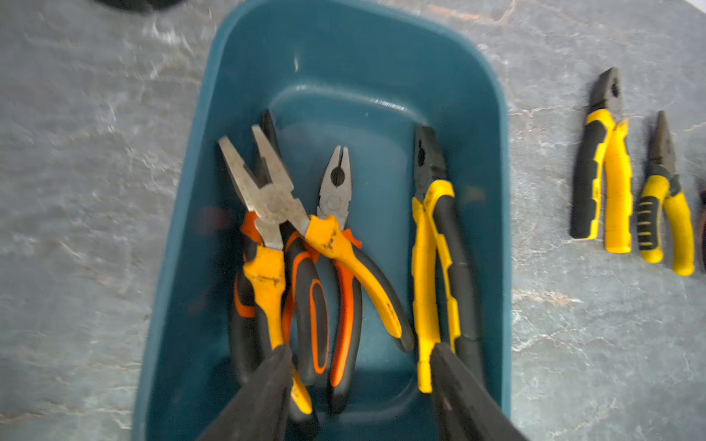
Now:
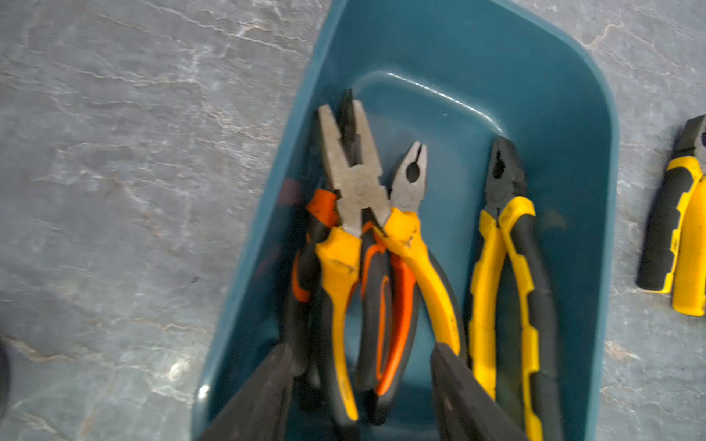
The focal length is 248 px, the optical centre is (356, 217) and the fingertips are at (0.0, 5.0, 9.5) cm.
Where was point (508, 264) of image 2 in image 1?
[435, 243]
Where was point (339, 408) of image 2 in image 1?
[291, 406]
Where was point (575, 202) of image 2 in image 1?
[481, 177]
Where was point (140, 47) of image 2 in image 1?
[54, 107]
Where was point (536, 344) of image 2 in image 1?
[456, 312]
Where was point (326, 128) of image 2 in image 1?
[229, 158]
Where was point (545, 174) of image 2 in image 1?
[462, 154]
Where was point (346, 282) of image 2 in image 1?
[274, 294]
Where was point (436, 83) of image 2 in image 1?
[352, 87]
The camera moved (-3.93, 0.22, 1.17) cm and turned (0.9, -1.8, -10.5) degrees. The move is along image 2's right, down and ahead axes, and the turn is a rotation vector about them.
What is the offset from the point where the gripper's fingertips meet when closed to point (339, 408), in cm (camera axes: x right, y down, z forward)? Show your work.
Match in image 1: (291, 406)
Lens distortion: small
Corrected for the turn = (291, 406) rotated by (-0.9, 1.8, 10.5) degrees = (265, 396)
Parallax in x = 265 - 339 = -74 px
Pixels from centre = 265 - 356 = -91 px
Depth = (focal length · move right - pixels from centre · move ahead) / parallax = (248 · (-3.93) - (-91) · 1.17) / (-74) = (-974.64 - (-106.47)) / (-74) = -868.17 / (-74) = 11.7 cm
Right of the camera ≈ -0.8 cm
Down from the camera ≈ 8.5 cm
From the fingertips = (right, down, depth) - fingertips = (-0.8, 8.5, 11.7) - (0.0, 5.0, 9.5) = (-0.8, 3.5, 2.2) cm
Between the fingers? no
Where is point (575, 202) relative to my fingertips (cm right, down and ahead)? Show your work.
Match in image 1: (481, 177)
Lens distortion: small
Corrected for the turn = (481, 177) rotated by (-0.9, 1.8, 10.5) degrees = (496, 205)
Parallax in x = 496 - 575 = -79 px
Pixels from centre = 496 - 356 = 140 px
Depth = (focal length · move right - pixels from centre · move ahead) / parallax = (248 · (-3.93) - 140 · 1.17) / (-79) = (-974.64 - 163.8) / (-79) = -1138.44 / (-79) = 14.4 cm
Right of the camera = (x - centre x) · depth / focal length = (575 - 356) · 14.4 / 248 = 12.7 cm
Down from the camera = (y - centre y) · depth / focal length = (202 - 217) · 14.4 / 248 = -0.9 cm
From the fingertips = (right, down, depth) - fingertips = (12.7, -0.9, 14.4) - (0.0, 5.0, 9.5) = (12.7, -5.9, 4.9) cm
Between the fingers? no
